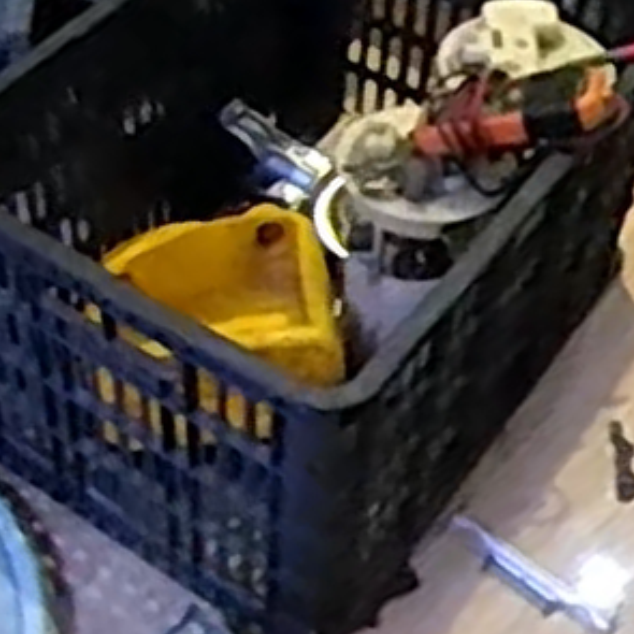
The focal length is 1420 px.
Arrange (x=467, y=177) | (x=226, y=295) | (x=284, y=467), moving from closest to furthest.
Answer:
1. (x=284, y=467)
2. (x=467, y=177)
3. (x=226, y=295)

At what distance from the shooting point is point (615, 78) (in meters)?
0.938

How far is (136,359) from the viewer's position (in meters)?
0.825

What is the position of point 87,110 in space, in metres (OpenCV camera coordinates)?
(-0.177, -0.159, 1.078)

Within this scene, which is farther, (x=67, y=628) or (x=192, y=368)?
(x=67, y=628)

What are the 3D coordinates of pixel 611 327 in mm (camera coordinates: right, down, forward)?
(234, 7, 1167)

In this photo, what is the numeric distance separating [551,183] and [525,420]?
277 millimetres

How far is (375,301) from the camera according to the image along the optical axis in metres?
1.011

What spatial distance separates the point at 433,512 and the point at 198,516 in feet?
0.546

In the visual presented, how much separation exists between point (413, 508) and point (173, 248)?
271 mm

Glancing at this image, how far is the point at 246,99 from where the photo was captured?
3.873 ft

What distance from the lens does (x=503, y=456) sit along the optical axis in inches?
41.94

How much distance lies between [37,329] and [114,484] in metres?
0.144

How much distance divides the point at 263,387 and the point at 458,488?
0.291m

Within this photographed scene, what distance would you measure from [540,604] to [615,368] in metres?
0.226

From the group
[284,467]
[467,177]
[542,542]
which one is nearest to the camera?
[284,467]

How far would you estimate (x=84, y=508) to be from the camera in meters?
0.999

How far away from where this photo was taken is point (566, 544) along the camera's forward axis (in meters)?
1.026

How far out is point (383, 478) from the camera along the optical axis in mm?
891

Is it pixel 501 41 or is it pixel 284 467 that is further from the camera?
pixel 501 41

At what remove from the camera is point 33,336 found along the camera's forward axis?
890 millimetres

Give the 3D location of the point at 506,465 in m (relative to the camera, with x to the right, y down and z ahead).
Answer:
(0.136, 0.106, 1.062)

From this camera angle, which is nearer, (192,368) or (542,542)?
(192,368)
